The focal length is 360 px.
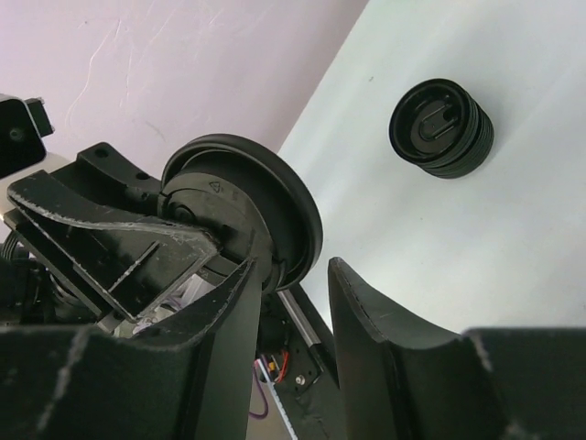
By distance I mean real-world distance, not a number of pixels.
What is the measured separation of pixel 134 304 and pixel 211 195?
8.9 cm

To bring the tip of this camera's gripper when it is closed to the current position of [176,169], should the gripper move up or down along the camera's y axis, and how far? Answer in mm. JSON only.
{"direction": "up", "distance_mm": 43}

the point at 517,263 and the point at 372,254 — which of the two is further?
the point at 372,254

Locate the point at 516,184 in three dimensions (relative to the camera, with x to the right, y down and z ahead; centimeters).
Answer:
(24.0, -4.1, 38.8)

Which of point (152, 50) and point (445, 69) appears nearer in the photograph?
point (445, 69)

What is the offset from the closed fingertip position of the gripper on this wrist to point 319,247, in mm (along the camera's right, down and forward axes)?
(12, -5, 22)

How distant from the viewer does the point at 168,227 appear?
17.2cm

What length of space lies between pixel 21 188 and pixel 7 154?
1.65 inches

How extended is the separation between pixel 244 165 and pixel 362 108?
1.496 feet

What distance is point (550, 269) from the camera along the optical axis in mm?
353

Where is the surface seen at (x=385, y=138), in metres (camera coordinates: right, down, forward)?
(0.130, -0.122, 0.524)

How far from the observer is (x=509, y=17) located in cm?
42.2

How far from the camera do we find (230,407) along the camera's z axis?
80 mm

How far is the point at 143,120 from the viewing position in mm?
582

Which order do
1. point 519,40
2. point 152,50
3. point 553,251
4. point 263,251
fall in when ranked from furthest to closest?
point 152,50 > point 519,40 > point 553,251 > point 263,251

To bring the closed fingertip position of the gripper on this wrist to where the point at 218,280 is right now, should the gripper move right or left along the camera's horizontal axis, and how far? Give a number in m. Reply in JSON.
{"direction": "left", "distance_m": 0.041}

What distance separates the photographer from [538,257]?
14.27 inches

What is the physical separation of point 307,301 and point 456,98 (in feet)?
1.21

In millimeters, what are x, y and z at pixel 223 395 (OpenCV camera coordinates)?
(-15, 36, 74)

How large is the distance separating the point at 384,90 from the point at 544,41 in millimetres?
206

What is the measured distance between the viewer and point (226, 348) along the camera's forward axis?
0.08m

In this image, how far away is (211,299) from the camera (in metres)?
0.10

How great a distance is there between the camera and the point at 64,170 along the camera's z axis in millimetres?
215

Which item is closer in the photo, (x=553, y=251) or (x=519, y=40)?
(x=553, y=251)

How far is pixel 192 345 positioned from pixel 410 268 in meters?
0.43

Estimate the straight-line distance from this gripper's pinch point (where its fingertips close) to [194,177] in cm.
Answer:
5.8

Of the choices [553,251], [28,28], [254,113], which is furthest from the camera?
[254,113]
